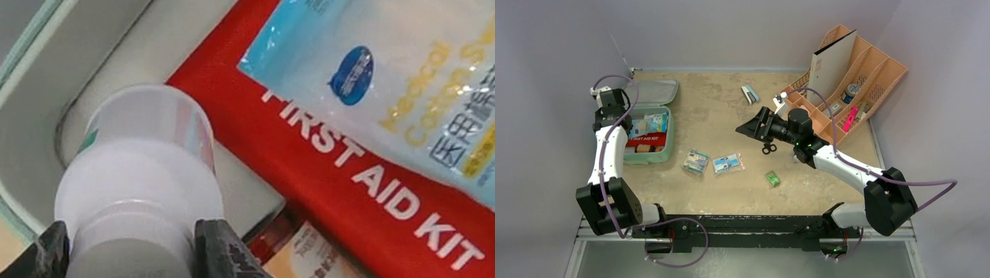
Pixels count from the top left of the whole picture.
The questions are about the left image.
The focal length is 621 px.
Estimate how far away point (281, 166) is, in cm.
27.6
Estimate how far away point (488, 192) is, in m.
0.231
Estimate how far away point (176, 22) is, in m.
0.300
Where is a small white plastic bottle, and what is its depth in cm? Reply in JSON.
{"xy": [135, 198], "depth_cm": 14.3}
